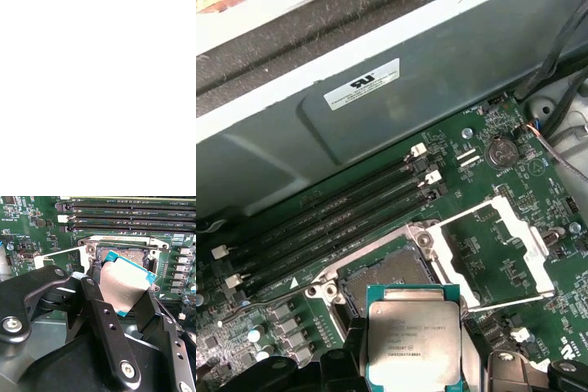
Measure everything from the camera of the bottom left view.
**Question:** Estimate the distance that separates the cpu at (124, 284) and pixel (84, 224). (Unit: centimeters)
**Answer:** approximately 8.6 cm

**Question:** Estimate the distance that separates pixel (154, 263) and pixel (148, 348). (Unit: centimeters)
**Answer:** approximately 13.7 cm

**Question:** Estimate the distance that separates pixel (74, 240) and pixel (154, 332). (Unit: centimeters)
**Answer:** approximately 13.9 cm

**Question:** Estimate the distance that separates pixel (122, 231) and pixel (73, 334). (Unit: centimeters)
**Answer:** approximately 13.2 cm

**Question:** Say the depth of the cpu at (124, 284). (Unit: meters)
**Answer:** approximately 0.145 m

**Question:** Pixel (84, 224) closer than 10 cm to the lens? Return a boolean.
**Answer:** false

